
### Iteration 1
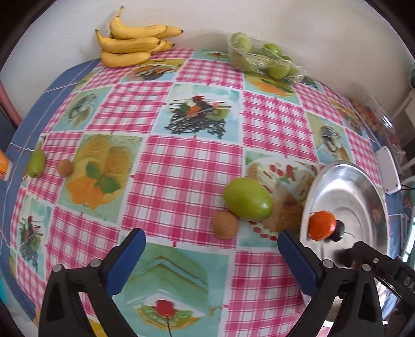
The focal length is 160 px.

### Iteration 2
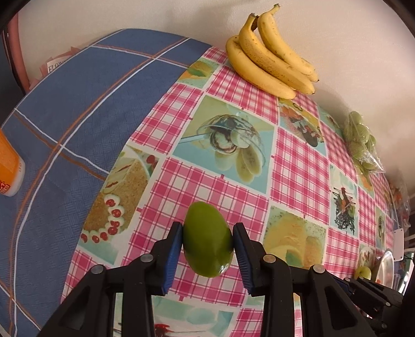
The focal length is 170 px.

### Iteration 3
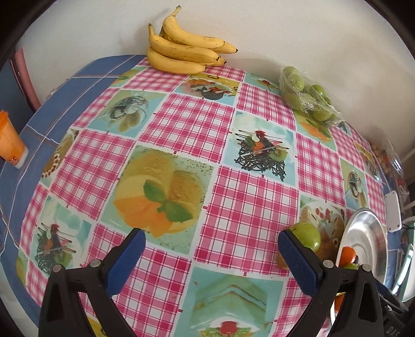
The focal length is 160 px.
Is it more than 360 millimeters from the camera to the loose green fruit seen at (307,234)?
No.
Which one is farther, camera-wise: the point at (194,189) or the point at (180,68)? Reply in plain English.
The point at (180,68) is farther.
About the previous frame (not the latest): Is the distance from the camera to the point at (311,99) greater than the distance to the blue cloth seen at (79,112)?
Yes.
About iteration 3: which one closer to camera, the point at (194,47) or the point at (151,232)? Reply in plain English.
Closer: the point at (151,232)
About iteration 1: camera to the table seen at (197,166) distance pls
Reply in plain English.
The camera is 185 millimeters from the table seen at (197,166).
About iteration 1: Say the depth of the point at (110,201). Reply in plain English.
The depth is 160 millimeters.
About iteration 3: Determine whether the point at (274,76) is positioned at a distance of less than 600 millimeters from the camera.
Yes.
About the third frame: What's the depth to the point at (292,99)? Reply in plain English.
The depth is 282 millimeters.
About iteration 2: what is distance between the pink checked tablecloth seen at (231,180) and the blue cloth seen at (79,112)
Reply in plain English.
Somewhere around 221 millimeters.
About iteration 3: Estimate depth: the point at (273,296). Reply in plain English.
Maybe 149 millimeters.
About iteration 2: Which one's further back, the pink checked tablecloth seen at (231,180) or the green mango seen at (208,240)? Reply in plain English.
The pink checked tablecloth, I'd say.
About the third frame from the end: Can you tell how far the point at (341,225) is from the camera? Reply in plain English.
I'd estimate 151 millimeters.
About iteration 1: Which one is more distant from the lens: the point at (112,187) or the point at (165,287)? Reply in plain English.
I'd go with the point at (112,187).
